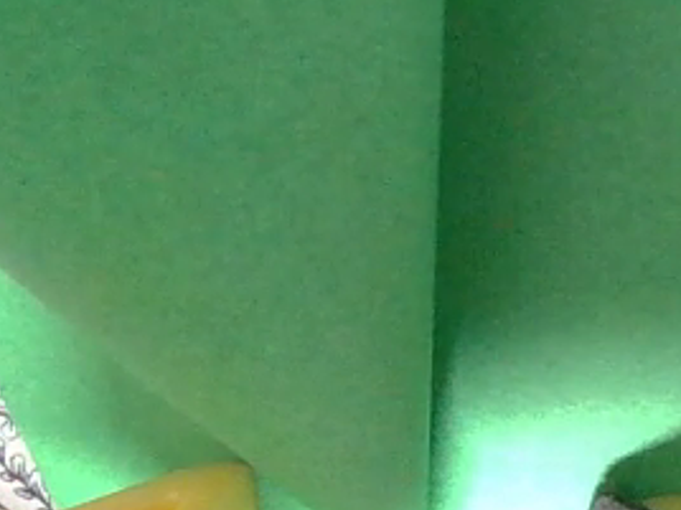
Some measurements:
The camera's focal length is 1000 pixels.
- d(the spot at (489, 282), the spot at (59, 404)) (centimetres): 4.9
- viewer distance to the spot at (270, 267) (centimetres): 8.3
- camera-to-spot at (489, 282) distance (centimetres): 8.2
